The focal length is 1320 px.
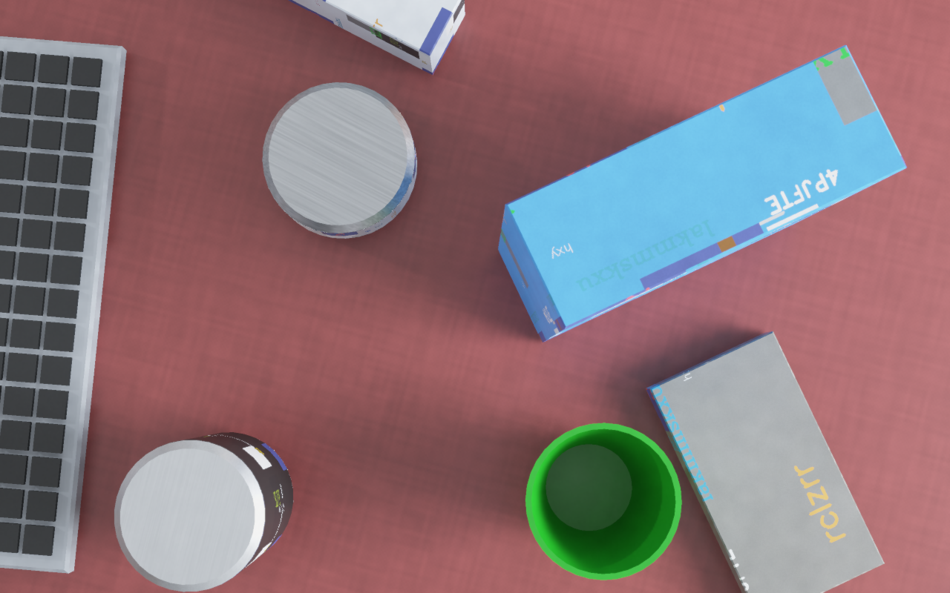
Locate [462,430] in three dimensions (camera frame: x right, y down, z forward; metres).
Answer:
(-0.007, 0.077, 0.755)

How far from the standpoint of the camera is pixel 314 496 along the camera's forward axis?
75.3 cm

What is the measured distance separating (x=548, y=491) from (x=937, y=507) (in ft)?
0.729

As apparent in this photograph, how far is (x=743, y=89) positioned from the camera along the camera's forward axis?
2.519ft

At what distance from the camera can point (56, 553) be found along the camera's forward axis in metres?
0.737

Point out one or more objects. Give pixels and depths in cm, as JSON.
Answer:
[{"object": "box", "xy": [764, 471], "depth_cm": 73.3}]

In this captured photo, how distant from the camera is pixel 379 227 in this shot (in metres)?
0.752

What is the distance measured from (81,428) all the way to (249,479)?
0.148 metres

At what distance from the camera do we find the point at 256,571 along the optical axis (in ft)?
2.460

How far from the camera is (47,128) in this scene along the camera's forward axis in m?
0.749

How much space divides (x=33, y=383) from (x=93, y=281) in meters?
0.067

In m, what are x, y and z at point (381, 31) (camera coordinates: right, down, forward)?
(-0.052, -0.146, 0.725)

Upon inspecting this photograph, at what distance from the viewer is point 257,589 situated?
749 mm

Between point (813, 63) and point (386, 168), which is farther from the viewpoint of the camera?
point (386, 168)

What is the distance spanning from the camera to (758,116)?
569 millimetres

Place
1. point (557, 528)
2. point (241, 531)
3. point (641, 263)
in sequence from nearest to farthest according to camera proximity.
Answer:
point (641, 263) < point (241, 531) < point (557, 528)

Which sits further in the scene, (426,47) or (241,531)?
(426,47)

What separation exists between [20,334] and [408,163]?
9.42 inches
